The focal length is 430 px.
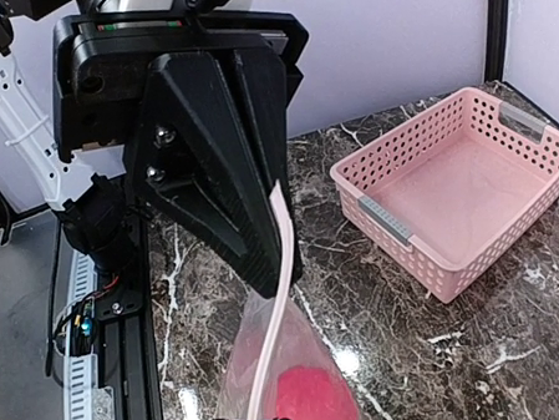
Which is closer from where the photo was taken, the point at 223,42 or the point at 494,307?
the point at 223,42

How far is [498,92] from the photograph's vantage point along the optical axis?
71.9 centimetres

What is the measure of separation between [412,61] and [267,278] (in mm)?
718

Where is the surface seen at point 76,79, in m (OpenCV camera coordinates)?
(-0.061, -0.040, 0.115)

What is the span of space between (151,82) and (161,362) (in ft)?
1.350

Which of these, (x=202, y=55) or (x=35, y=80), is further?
(x=35, y=80)

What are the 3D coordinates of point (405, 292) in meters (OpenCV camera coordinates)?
(0.147, 0.094, 0.476)

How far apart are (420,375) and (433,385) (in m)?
0.018

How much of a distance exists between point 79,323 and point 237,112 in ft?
1.629

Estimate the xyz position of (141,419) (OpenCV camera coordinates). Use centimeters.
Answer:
(-15.0, 23.0, 41.4)

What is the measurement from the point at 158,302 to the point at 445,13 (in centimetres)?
68.0

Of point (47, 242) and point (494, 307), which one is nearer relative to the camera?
point (494, 307)

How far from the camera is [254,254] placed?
131mm

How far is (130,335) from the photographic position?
1.620 ft

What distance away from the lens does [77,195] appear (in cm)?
46.0

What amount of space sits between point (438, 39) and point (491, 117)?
0.222 m

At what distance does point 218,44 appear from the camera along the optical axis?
0.135 m

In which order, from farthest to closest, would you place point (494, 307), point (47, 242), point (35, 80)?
point (47, 242) → point (35, 80) → point (494, 307)

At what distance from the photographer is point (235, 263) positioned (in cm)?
13.9

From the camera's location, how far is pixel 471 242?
0.500 meters

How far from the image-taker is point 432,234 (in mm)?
521

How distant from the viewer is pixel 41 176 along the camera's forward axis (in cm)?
43.5

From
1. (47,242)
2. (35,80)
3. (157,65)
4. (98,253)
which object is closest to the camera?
(157,65)
